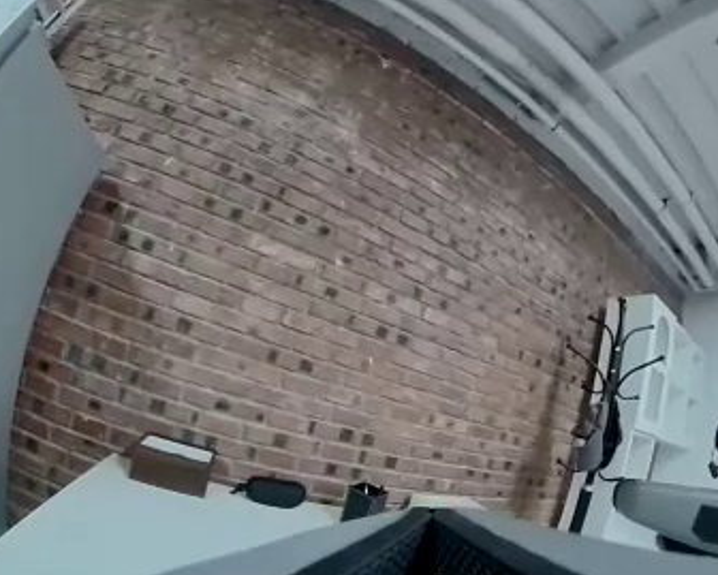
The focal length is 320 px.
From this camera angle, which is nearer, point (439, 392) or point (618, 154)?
point (439, 392)

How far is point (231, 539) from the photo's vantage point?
55.1cm

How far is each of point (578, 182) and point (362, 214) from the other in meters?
1.305

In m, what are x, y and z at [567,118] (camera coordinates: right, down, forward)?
(0.939, -0.859, 1.302)

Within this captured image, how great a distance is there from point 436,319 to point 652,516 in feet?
3.366

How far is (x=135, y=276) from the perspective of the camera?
86.5 centimetres

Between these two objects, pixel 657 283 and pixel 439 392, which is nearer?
pixel 439 392

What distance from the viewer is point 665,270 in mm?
1810

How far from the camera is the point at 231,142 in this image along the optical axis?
1009 millimetres

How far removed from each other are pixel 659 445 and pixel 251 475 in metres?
2.546

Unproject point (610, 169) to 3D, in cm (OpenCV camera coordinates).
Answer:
(129.6, -70.3, 140.9)

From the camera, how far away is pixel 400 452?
988 millimetres

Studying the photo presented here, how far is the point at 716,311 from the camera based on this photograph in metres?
1.528

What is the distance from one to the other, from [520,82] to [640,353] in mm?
1341

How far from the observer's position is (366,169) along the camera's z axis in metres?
1.131

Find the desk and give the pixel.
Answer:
[69,541]

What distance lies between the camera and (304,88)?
1.115 meters

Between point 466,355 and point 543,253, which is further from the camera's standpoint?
point 543,253
